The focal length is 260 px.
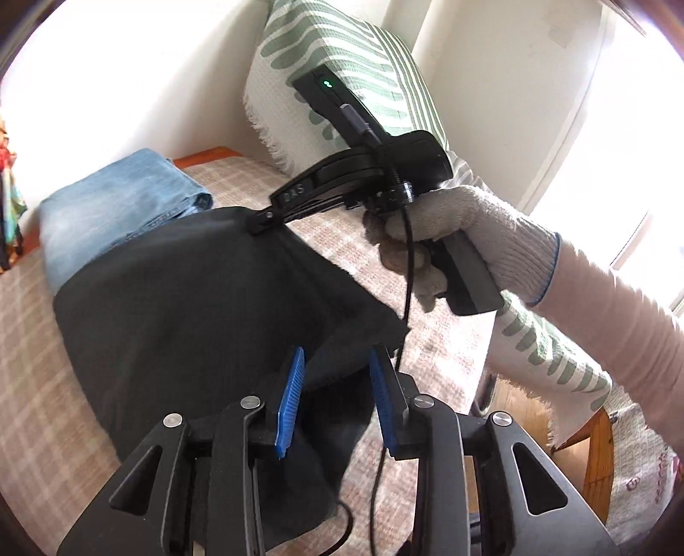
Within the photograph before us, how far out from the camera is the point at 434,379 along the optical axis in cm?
24.2

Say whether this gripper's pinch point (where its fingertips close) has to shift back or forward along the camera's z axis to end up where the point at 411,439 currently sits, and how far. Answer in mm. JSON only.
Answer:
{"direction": "back", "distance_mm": 65}

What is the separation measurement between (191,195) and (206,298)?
16.8 cm

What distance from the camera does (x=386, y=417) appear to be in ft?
0.258

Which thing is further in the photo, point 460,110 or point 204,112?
point 460,110

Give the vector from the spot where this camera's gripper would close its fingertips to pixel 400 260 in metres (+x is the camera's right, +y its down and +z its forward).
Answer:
(0.046, -0.052, 0.058)

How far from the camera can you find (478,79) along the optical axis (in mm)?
705

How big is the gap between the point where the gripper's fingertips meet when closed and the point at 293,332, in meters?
0.080

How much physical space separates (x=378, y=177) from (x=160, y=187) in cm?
30.5

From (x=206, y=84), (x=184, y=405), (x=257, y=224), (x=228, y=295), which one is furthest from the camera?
(x=206, y=84)

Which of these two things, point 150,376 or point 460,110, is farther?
point 460,110

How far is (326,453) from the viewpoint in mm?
155

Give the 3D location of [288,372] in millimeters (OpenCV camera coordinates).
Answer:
(-19, 34, 96)

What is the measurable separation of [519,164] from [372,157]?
102.0 cm

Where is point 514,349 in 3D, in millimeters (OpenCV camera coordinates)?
(367, 137, 450)

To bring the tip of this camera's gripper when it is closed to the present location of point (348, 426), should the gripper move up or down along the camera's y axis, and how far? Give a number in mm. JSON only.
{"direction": "down", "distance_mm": 68}

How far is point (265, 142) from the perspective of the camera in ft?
1.482

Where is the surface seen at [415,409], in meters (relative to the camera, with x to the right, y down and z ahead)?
(0.024, 0.039, 0.074)

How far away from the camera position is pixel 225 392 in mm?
162

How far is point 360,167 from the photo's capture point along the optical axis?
145mm

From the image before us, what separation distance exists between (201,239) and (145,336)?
0.351ft

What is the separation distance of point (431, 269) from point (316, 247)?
184mm

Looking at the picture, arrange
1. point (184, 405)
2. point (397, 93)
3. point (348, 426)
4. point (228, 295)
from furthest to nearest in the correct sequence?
point (397, 93)
point (228, 295)
point (348, 426)
point (184, 405)

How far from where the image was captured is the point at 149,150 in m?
0.327

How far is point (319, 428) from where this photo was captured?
165 millimetres

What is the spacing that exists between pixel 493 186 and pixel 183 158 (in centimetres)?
107.3

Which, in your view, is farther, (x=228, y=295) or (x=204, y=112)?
(x=204, y=112)
